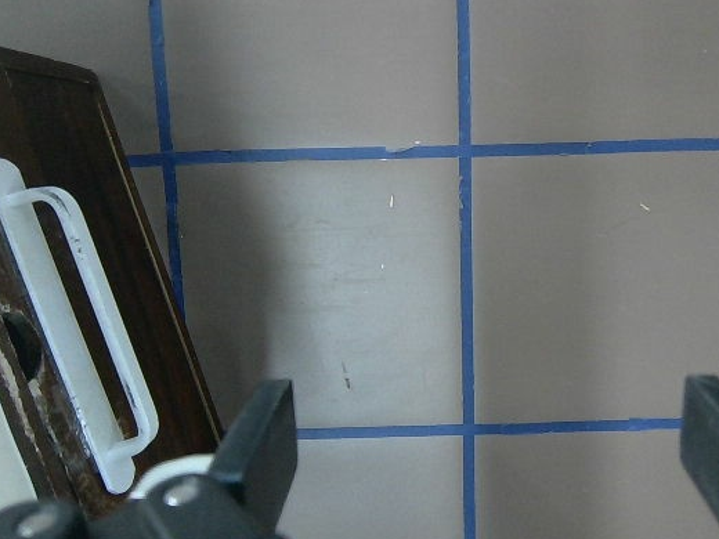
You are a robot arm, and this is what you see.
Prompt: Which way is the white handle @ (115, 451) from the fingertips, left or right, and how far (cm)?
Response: left: 20.2

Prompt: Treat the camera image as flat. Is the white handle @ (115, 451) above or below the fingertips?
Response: below

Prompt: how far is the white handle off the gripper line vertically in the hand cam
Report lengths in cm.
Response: down: 12.6

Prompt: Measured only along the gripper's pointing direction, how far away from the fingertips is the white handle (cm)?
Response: 18.3

